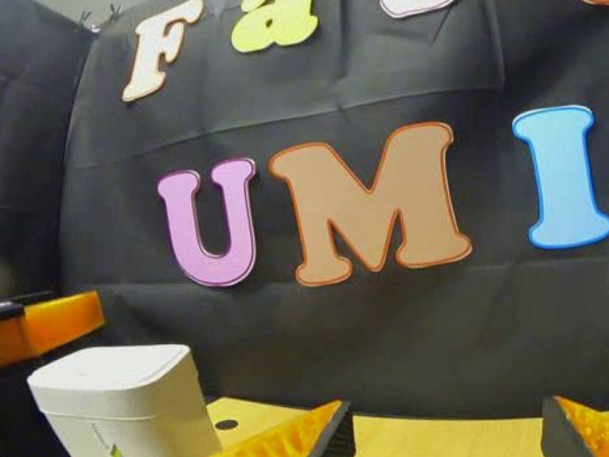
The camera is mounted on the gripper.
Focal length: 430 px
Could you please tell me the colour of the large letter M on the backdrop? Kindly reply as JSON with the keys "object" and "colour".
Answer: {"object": "letter M", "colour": "brown"}
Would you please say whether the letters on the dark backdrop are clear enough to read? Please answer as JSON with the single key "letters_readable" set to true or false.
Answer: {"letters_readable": true}
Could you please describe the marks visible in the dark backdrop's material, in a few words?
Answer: Creases and wrinkles
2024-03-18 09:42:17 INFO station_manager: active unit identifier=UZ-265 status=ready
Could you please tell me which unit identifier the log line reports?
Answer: The log line reports the unit identifier UZ-265.
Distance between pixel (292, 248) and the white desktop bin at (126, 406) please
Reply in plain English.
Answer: It's about 53.2cm.
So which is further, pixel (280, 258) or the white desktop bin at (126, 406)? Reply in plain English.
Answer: The more distant is pixel (280, 258).
